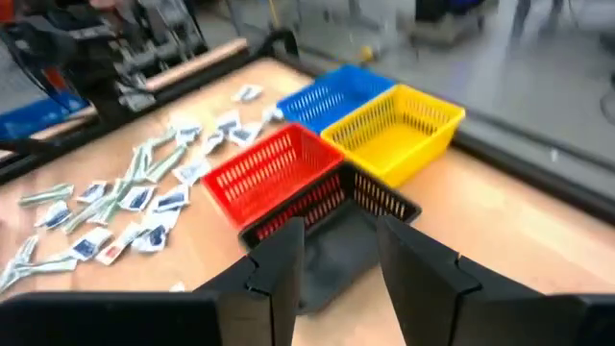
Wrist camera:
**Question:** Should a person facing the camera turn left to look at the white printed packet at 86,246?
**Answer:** no

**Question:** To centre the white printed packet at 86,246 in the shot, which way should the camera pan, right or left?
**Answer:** left

